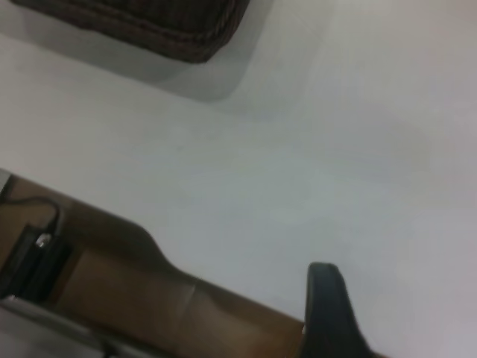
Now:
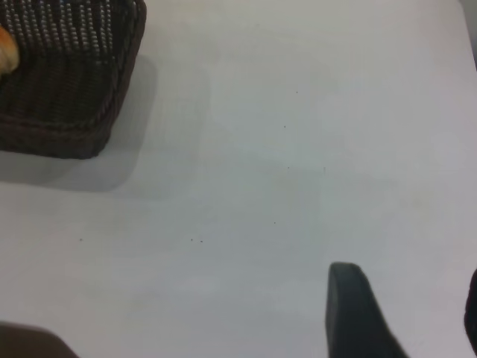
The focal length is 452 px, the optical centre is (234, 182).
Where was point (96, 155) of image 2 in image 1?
[206, 61]
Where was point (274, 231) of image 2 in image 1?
[372, 177]
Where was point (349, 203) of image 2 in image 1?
[463, 162]
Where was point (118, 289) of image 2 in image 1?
[208, 203]
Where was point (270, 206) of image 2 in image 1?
[374, 150]
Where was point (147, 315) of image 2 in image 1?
[231, 233]
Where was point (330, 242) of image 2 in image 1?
[430, 201]
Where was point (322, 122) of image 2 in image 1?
[457, 62]
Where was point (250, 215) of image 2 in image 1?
[350, 155]
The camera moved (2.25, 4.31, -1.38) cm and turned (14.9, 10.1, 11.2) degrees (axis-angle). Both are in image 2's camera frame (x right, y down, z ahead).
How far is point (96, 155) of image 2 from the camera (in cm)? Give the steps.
Match in image 1: (206, 61)
Lens distortion: small
Corrected for the turn = (206, 61) rotated by (-14.9, -10.1, -11.2) degrees = (115, 195)
Parallax in y = 195 - 155 = 40 px
Pixels from centre = 195 - 182 = 13 px
Depth = (focal length * move down - pixels from centre * move ahead) / parallax = (452 * 4.31 - 13 * (-1.38)) / 40 = (1948.12 - (-17.94)) / 40 = 1966.06 / 40 = 49.2 cm
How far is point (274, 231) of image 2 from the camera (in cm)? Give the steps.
Match in image 1: (372, 177)
Lens distortion: small
Corrected for the turn = (372, 177) rotated by (-14.9, -10.1, -11.2) degrees = (299, 275)
Parallax in y = 275 - 231 = 44 px
Pixels from centre = 275 - 182 = 93 px
Depth = (focal length * move down - pixels from centre * move ahead) / parallax = (452 * 4.31 - 93 * (-1.38)) / 44 = (1948.12 - (-128.34)) / 44 = 2076.46 / 44 = 47.2 cm
